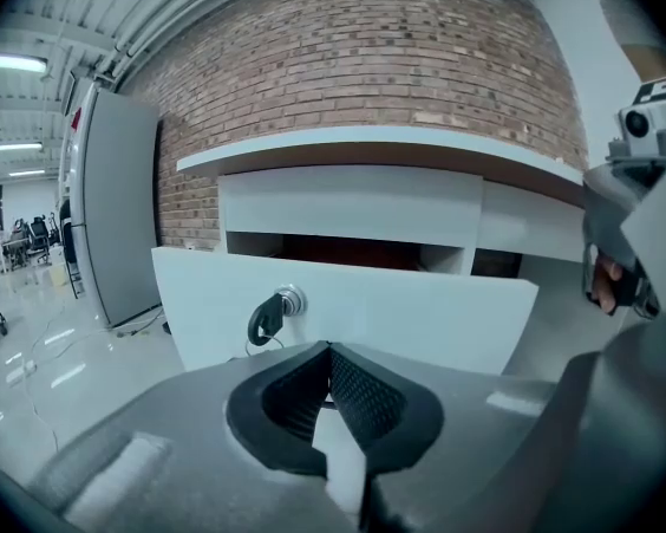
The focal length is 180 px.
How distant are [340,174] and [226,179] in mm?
160

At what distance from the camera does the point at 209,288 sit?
0.432 ft

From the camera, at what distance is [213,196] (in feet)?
2.74

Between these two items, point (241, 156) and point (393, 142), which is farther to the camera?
point (241, 156)

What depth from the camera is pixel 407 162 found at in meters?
0.15

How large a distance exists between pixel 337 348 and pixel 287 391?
0.04 m

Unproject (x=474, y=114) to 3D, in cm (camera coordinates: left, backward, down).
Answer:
(-58.6, -46.8, -61.8)

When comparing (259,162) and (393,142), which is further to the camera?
(259,162)

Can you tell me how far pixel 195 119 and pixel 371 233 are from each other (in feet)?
4.42

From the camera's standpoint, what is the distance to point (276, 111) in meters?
0.64

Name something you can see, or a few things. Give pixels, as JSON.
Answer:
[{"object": "dark-headed key", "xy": [268, 318]}]

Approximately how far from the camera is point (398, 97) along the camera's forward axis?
1.715ft

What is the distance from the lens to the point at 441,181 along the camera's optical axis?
0.511 feet

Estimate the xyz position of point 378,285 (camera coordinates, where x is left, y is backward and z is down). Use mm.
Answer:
(-29, -111, 12)

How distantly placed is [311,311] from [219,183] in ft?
0.74

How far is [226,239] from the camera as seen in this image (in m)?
0.23

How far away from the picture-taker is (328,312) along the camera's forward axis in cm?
11.9

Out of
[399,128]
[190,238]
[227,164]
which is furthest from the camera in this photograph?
[190,238]
